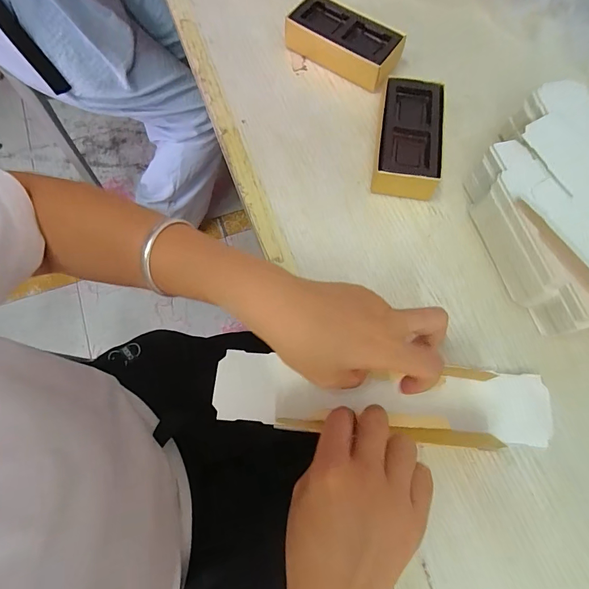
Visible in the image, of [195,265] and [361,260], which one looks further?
[361,260]

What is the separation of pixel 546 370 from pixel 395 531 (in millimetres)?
184

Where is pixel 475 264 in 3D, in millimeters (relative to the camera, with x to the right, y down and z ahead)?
(159, -27, 316)

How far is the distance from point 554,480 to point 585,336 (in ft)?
0.380

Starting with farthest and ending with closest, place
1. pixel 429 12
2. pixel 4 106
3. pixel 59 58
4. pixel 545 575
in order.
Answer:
pixel 4 106 → pixel 59 58 → pixel 429 12 → pixel 545 575

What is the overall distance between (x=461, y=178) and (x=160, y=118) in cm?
70.9

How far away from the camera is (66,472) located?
0.739 feet

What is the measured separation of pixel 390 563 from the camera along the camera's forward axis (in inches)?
7.41

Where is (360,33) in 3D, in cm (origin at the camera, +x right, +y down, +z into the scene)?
(6.6, -26.4, 36.4)

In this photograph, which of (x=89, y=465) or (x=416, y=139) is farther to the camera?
(x=416, y=139)

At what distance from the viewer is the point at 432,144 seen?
31.6 centimetres

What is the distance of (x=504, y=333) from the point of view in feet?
0.967

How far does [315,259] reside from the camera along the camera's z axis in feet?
1.024

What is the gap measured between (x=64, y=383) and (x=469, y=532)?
1.032 ft

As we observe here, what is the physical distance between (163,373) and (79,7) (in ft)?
2.243

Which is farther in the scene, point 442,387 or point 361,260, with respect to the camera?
point 361,260

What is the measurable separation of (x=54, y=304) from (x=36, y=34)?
24.78 inches

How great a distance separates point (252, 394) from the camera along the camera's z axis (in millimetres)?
272

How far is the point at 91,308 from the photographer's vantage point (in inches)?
39.73

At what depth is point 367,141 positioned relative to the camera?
0.356 m

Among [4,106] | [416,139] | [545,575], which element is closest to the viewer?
[545,575]

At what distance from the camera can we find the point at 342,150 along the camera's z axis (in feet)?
1.148

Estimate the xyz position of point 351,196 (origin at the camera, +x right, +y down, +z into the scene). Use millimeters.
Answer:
(53, -92, 336)
